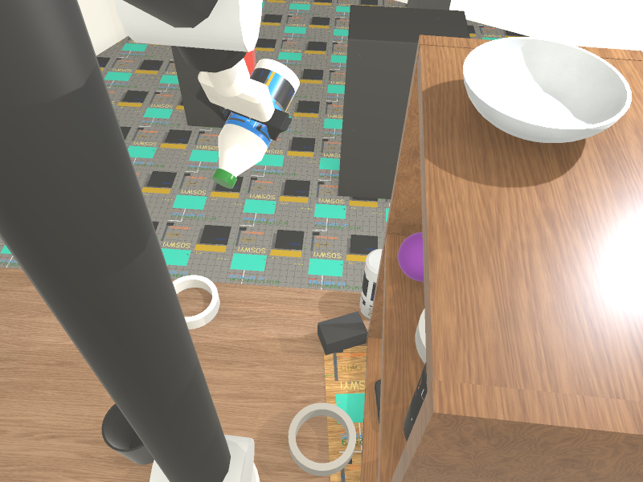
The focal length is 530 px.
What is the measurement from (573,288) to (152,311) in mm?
246

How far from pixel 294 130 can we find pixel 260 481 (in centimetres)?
208.2

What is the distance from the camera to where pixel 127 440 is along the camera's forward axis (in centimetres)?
74.2

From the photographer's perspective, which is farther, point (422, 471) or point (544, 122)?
point (544, 122)

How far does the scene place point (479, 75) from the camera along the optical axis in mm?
406

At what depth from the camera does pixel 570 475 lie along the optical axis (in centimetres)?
29.3

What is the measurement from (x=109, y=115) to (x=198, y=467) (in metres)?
0.400

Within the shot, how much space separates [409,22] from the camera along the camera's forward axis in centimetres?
183.1

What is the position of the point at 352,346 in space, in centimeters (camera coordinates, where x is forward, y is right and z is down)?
(85.7, 5.0, 17.2)

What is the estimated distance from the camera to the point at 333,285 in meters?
1.999

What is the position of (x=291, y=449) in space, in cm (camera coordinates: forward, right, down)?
(72.8, -4.2, 28.8)

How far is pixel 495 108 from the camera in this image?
1.149ft

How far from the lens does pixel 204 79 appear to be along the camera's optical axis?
0.597 m

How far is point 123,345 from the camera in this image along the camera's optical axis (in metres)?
0.322

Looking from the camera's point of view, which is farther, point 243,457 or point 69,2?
point 243,457

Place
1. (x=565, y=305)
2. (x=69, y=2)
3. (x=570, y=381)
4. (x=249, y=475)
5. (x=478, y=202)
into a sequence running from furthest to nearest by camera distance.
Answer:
(x=249, y=475)
(x=478, y=202)
(x=565, y=305)
(x=570, y=381)
(x=69, y=2)

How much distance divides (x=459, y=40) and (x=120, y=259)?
0.355m
